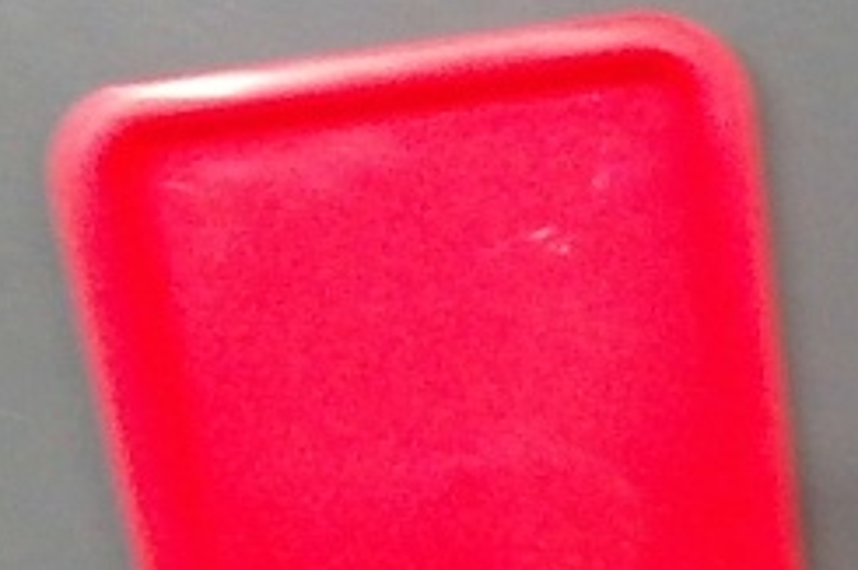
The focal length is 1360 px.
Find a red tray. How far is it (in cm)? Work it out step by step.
Position in the image: (432, 319)
Opposite edges: (122, 495), (781, 401)
Size in the image = √((781 − 122)² + (495 − 401)²) = 666 px
Actual size ≈ 27.2 cm
Depth = focal length × actual size / size in the image = 1360 × 27.2 / 666 = 55.5 cm
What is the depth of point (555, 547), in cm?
58.3
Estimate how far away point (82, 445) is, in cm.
57.5
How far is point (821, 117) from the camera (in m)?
0.537
